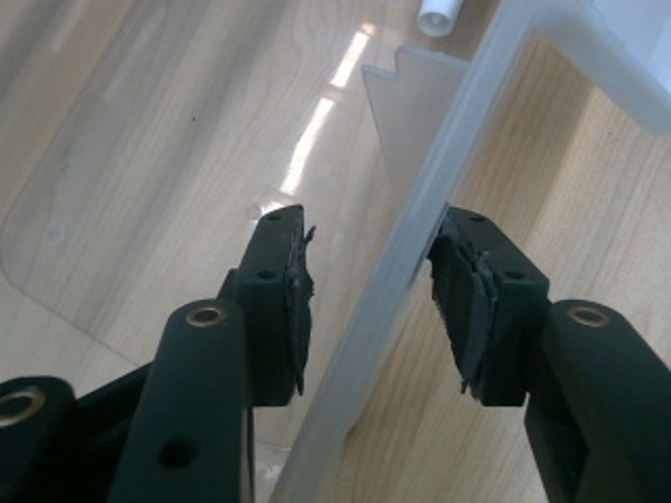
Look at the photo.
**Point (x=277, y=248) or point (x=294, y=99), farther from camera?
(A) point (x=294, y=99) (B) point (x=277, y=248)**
A

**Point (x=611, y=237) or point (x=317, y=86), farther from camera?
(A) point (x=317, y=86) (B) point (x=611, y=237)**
A

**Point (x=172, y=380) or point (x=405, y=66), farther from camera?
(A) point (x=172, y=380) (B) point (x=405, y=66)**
B

